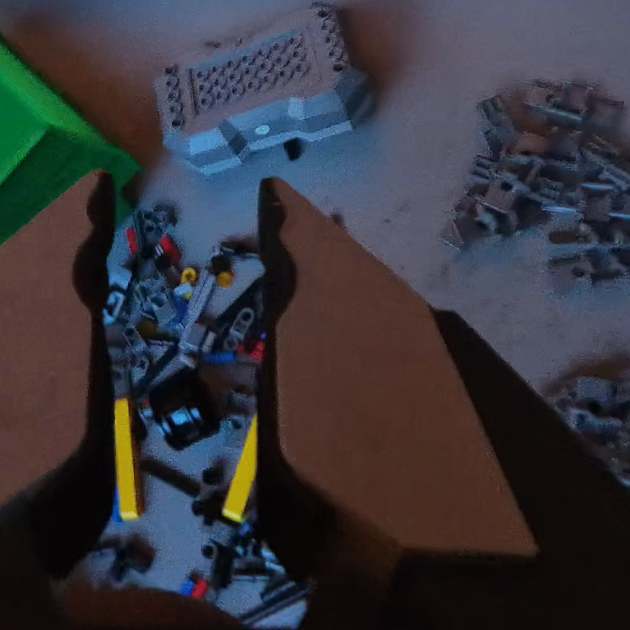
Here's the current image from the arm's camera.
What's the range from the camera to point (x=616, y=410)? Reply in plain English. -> In camera coordinates, point (x=616, y=410) has a depth of 10.6 in.
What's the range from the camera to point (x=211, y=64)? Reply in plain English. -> In camera coordinates, point (x=211, y=64) has a depth of 11.8 in.
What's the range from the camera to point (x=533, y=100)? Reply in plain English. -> In camera coordinates, point (x=533, y=100) has a depth of 11.9 in.
